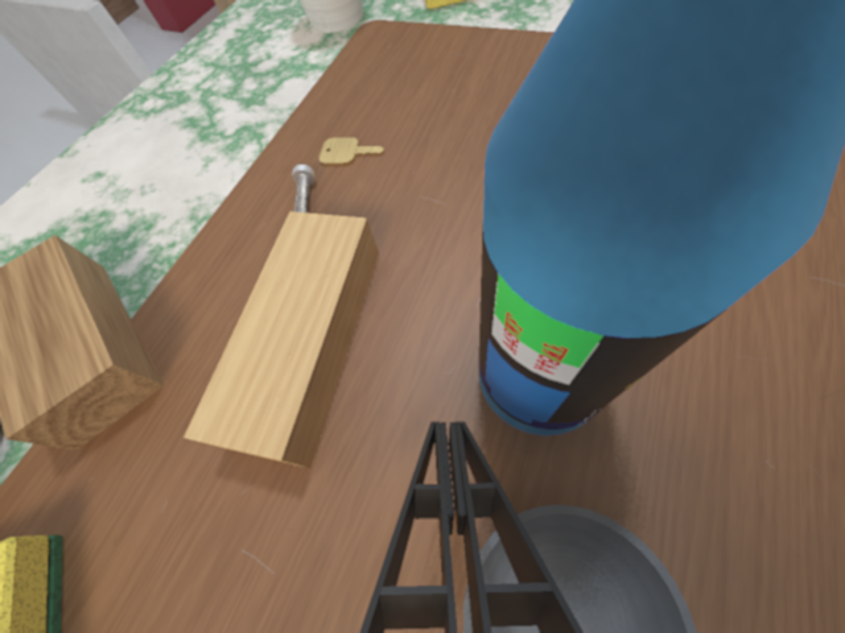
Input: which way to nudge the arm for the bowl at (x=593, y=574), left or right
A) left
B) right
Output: B
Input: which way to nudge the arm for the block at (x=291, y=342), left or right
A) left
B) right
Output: A
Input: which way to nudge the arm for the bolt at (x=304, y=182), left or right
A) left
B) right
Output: A
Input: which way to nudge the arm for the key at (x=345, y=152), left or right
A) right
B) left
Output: B
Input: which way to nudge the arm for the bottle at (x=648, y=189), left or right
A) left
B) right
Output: B
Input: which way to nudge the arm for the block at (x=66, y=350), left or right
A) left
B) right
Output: A
